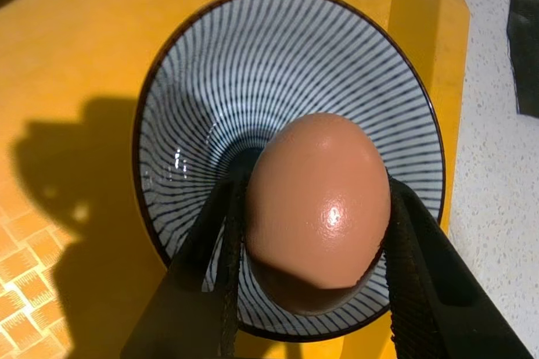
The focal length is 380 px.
the brown egg grip opening: 4.2 centimeters.
length of the brown egg: 6.0 centimeters.
